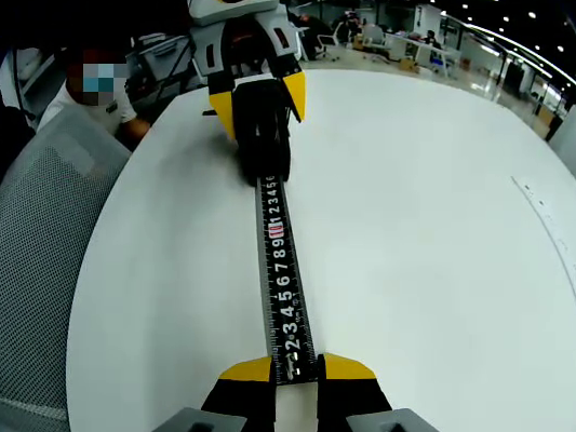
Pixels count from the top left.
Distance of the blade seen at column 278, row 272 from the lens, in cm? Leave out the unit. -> 14
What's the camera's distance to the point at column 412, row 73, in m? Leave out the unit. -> 2.62
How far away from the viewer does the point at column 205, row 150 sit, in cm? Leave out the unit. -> 27
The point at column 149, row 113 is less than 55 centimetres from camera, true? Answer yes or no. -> no
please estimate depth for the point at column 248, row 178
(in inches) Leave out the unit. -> 9
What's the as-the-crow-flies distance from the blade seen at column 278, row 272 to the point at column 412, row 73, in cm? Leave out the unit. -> 382
